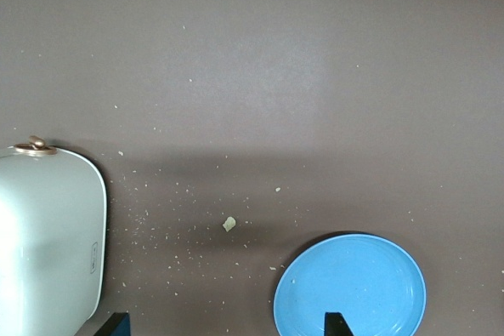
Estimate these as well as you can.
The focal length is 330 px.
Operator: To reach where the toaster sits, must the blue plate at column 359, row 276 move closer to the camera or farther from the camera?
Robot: Closer.
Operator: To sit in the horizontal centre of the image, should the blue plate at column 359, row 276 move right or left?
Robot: Left.
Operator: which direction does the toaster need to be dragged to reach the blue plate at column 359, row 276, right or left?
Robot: Right.
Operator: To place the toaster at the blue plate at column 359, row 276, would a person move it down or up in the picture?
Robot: Down.
